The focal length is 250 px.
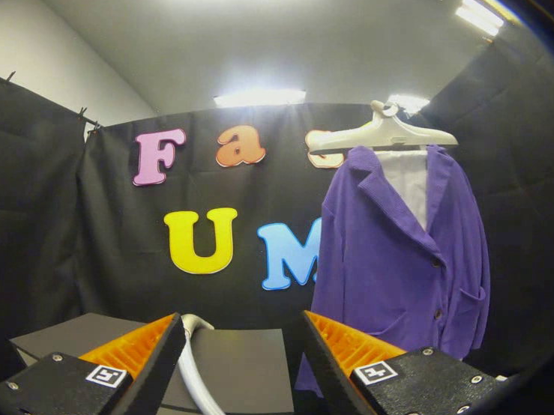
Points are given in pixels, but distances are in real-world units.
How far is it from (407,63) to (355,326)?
295.7cm

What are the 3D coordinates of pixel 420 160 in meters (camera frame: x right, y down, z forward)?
(0.309, -0.113, 0.452)

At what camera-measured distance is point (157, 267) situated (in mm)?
882

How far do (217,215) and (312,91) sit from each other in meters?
2.478

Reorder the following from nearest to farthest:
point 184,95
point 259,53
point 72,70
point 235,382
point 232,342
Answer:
point 235,382 < point 232,342 < point 72,70 < point 259,53 < point 184,95

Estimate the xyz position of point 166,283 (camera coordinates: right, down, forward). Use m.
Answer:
(-0.433, 0.353, 0.870)

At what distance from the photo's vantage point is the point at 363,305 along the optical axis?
0.382m

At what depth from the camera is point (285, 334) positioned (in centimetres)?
83.5

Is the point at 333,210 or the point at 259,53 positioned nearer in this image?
the point at 333,210

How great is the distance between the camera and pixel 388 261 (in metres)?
0.401

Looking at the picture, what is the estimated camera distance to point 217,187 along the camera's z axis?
1014 millimetres

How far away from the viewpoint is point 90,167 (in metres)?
0.917

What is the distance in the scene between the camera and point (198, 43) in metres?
1.638

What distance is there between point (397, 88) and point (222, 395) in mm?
3501

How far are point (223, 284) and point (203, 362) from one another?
22.63 inches

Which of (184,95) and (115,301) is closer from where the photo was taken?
(115,301)

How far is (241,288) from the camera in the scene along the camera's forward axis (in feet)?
2.920

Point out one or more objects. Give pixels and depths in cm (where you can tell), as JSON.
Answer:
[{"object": "black cloth wall", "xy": [0, 232]}, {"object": "pale ceiling", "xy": [277, 37], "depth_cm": 170.8}, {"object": "grey box-like cabinet", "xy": [240, 367], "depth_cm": 31.5}]
